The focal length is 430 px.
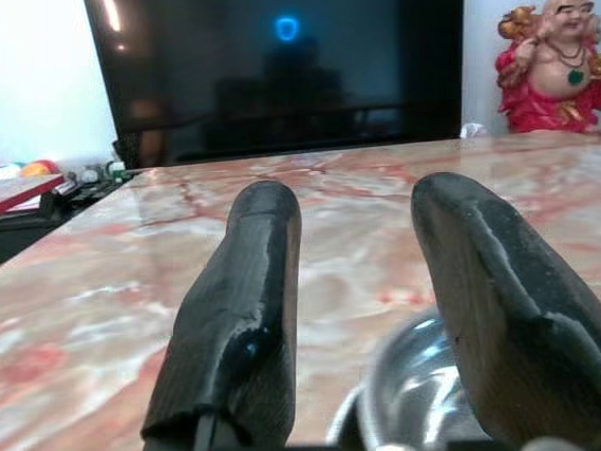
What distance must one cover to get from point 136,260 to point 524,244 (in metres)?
0.432

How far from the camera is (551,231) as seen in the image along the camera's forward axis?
1.312ft

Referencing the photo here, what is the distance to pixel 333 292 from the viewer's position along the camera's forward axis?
33.6 centimetres

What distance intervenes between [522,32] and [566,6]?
0.384ft

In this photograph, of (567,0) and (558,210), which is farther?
(567,0)

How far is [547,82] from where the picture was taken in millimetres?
1157

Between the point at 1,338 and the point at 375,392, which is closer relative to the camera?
the point at 375,392

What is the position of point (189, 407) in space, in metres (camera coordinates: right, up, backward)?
(-0.016, -0.025, -0.060)

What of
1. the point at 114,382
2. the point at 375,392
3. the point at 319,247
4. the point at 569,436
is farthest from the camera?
the point at 319,247

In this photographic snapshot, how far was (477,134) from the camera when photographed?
1264 millimetres

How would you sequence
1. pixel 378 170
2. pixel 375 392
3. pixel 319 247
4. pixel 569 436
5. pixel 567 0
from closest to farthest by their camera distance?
pixel 569 436
pixel 375 392
pixel 319 247
pixel 378 170
pixel 567 0

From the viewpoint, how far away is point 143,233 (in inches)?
20.48

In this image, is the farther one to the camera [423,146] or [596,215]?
[423,146]

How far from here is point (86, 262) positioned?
45.5 centimetres

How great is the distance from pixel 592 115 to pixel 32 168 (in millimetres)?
1802

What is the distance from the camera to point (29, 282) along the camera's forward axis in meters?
0.423

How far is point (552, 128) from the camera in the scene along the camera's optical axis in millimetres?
1159

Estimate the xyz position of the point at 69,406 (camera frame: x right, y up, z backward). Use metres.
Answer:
(-0.134, -0.105, -0.249)

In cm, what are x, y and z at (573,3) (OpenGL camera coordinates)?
(74.6, 60.7, -112.3)

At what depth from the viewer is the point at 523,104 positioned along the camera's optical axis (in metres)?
1.199

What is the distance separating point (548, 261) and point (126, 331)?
0.312 metres

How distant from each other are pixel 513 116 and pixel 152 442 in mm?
1387

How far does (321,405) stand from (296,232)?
166 millimetres
